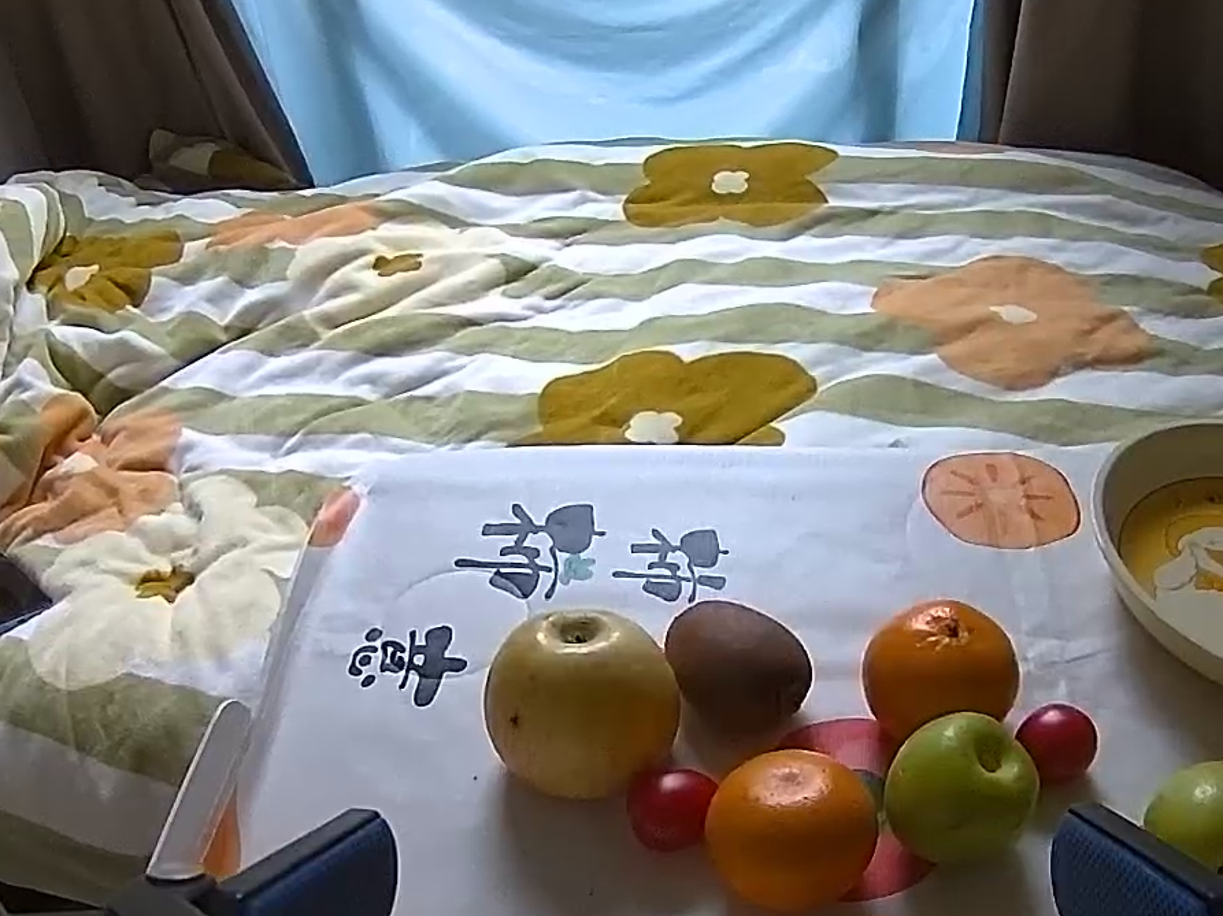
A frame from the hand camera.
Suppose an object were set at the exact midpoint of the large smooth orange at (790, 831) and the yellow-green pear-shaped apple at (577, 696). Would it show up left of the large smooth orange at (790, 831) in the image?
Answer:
yes
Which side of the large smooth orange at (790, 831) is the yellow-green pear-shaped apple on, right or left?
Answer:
left
